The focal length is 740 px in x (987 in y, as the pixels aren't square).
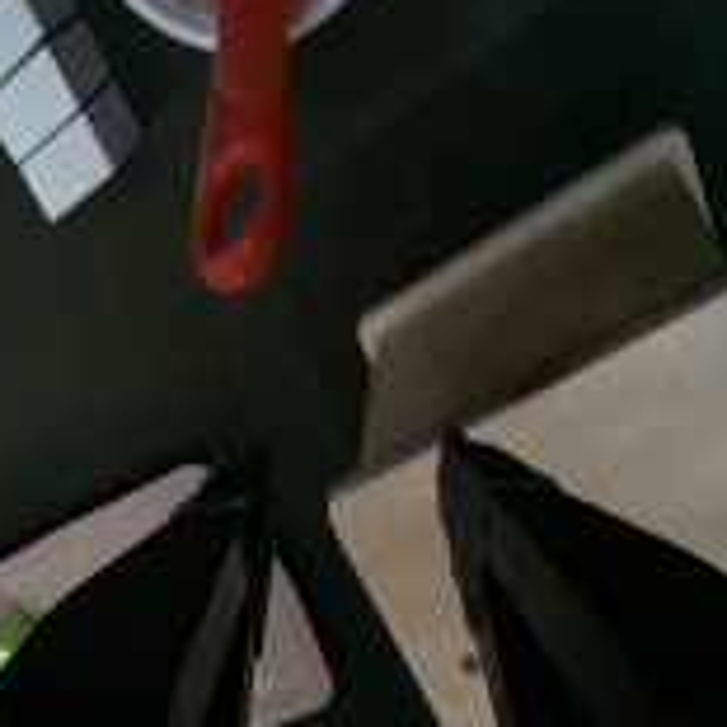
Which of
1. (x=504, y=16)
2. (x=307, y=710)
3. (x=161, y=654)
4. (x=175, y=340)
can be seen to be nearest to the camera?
(x=161, y=654)

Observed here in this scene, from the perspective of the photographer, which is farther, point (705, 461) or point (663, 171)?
point (663, 171)

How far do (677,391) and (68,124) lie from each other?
0.769 ft

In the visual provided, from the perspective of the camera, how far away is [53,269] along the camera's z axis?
355 mm

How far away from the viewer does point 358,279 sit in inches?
13.53

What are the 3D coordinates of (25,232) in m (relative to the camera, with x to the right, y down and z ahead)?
(-0.164, -0.048, 0.349)

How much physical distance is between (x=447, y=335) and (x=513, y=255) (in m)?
0.04

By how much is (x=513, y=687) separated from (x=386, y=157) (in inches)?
9.06

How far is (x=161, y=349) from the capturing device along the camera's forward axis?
36.8 cm

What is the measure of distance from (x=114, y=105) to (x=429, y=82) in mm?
132

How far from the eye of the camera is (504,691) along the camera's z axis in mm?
118

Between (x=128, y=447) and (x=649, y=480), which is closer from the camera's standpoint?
(x=649, y=480)

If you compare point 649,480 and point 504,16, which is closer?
point 649,480

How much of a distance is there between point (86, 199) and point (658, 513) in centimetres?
26.3

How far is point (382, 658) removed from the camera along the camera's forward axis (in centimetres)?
43.7

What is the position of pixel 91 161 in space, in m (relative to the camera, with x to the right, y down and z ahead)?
(-0.110, -0.061, 0.292)

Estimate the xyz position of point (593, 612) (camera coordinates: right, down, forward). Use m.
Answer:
(0.026, 0.021, 0.086)

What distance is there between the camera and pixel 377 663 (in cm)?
43.9

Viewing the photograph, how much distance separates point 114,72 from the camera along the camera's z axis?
0.32 m

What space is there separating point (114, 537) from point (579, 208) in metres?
0.28

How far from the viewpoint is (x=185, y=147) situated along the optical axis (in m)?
0.33

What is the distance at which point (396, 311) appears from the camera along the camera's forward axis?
0.34 m

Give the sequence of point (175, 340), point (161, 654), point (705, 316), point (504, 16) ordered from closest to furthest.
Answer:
point (161, 654) → point (705, 316) → point (504, 16) → point (175, 340)
